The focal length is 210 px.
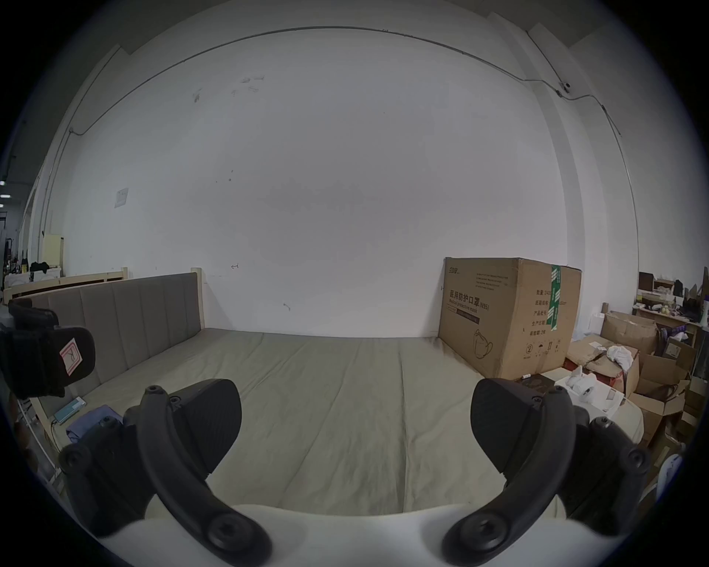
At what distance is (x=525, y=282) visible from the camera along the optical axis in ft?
1.982

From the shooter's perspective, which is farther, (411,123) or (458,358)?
(411,123)

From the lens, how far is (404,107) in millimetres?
1074

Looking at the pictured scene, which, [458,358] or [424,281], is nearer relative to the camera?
[458,358]

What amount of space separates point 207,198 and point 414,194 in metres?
1.304

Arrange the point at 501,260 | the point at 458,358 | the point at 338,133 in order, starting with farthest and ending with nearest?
the point at 338,133 > the point at 458,358 > the point at 501,260

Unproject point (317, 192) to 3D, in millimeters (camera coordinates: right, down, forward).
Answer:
(-210, -524, 1113)

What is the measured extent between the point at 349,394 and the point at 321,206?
37.65 inches

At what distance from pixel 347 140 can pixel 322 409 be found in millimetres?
1359

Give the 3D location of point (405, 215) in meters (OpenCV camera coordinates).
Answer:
(0.300, -0.400, 1.160)

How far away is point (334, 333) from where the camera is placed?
1.204m

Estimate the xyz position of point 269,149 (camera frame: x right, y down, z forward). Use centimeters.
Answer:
(-52.7, -83.1, 105.8)

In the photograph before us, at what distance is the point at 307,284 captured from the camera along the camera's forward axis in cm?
116.7

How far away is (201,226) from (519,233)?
2.207 meters

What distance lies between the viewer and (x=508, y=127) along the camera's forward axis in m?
1.105

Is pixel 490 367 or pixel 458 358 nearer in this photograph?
pixel 490 367

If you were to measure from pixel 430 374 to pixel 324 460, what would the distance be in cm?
55.7

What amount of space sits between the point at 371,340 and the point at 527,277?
33.28 inches

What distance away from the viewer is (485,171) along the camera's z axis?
1147mm

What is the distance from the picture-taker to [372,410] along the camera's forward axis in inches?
21.74

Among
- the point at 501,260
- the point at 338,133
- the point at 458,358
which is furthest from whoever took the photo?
the point at 338,133

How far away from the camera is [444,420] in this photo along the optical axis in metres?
0.485

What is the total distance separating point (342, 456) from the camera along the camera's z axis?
0.372 metres
